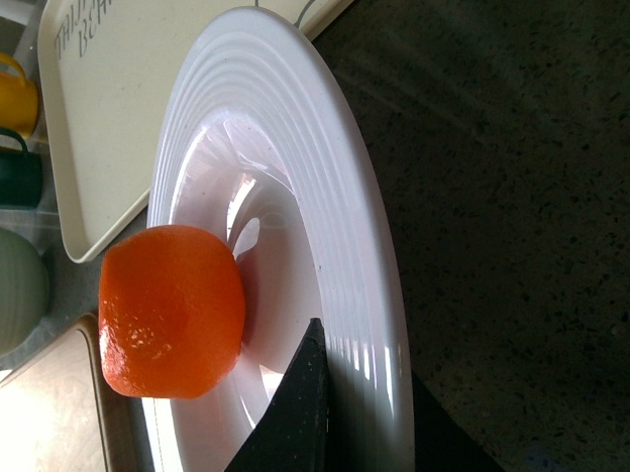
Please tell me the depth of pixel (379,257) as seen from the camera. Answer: 2.5 inches
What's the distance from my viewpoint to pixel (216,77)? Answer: 5.2 inches
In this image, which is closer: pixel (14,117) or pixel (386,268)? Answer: Pixel (386,268)
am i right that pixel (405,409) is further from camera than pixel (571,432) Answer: Nope
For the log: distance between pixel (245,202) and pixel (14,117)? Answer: 16.1 inches
